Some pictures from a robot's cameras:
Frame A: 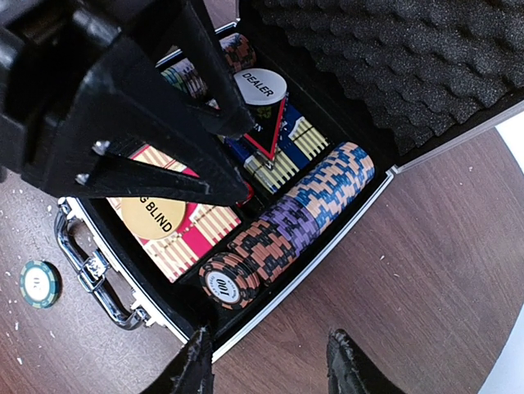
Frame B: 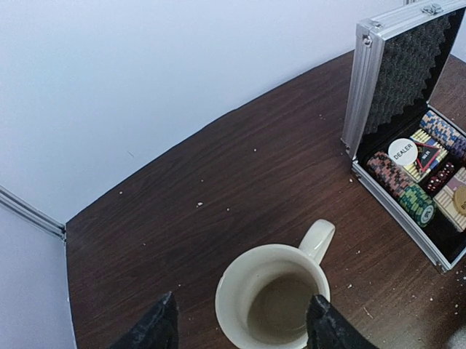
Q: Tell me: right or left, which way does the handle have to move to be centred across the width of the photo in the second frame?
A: left
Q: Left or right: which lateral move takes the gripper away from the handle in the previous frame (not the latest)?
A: right
